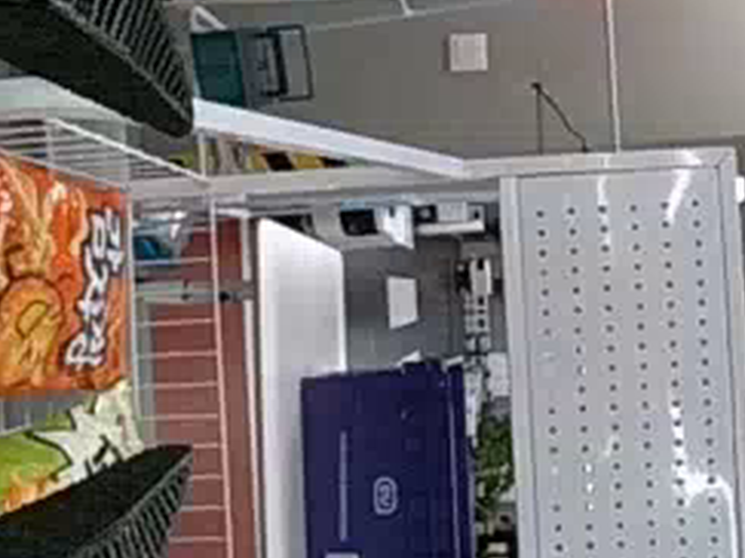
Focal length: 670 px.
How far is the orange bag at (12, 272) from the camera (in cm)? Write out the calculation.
Real size ≈ 12.2 cm
Endpoints: (12, 160), (12, 397)
Size in pixels = 397 - 160 = 237 px
Depth = focal length * real size / size in pixels = 670 * 12.2 / 237 = 34.5 cm
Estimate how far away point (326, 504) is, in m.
1.407
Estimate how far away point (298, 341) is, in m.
1.471
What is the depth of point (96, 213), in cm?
40.5
